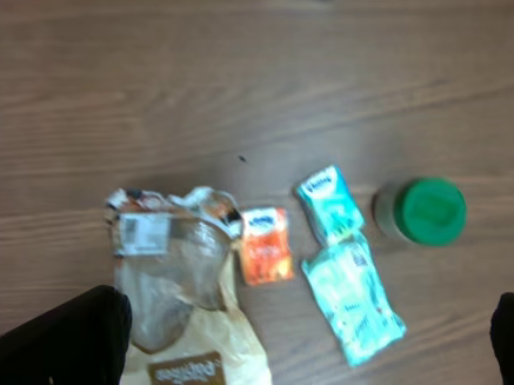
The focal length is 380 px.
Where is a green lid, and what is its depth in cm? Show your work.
Position in the image: (429, 203)
Edges: (394, 211), (466, 211)
Apparent span = 466 − 394 = 72 px
True span ≈ 7.0 cm
Depth = focal length × true span / apparent span = 380 × 7.0 / 72 = 36.9 cm
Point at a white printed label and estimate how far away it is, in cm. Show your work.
Position in the image: (145, 226)
Edges: (145, 213), (145, 254)
Apparent span = 254 − 213 = 41 px
True span ≈ 3.9 cm
Depth = focal length × true span / apparent span = 380 × 3.9 / 41 = 36.1 cm
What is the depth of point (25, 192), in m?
0.380
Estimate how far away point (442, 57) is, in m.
0.473
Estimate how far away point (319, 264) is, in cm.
40.6
